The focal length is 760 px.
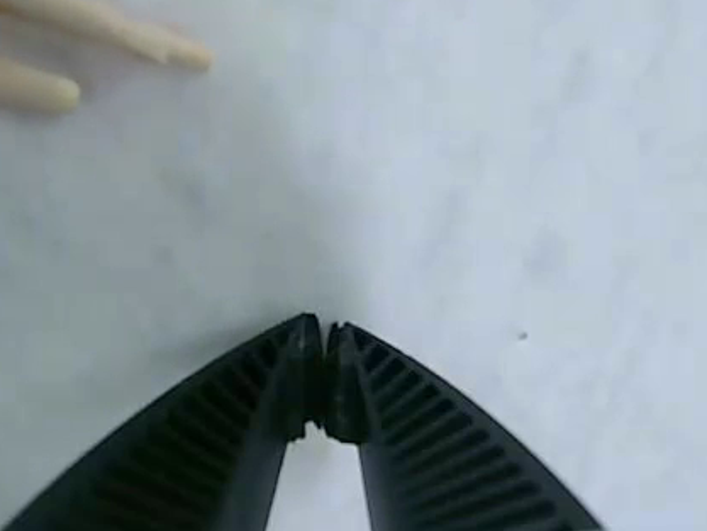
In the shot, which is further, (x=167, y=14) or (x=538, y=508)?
(x=167, y=14)

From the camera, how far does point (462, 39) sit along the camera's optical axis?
13.6cm

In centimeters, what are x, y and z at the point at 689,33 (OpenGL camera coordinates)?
(6.4, 4.4, -14.3)

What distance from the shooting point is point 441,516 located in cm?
9.1

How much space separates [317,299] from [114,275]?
3.7cm

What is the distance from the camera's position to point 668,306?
0.516 feet

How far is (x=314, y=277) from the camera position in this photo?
14.3 cm

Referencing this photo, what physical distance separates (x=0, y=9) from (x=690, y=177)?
130mm

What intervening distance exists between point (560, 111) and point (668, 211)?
31 mm

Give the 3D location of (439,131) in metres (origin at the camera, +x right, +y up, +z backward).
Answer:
(0.016, 0.025, -0.140)

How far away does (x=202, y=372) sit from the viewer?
116 millimetres

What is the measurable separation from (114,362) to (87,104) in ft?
0.153

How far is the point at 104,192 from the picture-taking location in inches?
5.26

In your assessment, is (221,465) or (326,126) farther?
(326,126)

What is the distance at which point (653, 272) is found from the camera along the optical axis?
0.508 ft

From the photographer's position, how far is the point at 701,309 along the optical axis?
0.521ft

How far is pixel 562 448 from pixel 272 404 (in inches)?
3.08

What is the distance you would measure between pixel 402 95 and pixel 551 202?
0.119 ft

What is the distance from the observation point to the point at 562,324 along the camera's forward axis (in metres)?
0.155

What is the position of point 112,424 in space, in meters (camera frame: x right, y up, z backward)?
(-0.045, -0.029, -0.145)

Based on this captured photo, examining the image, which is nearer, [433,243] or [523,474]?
[523,474]
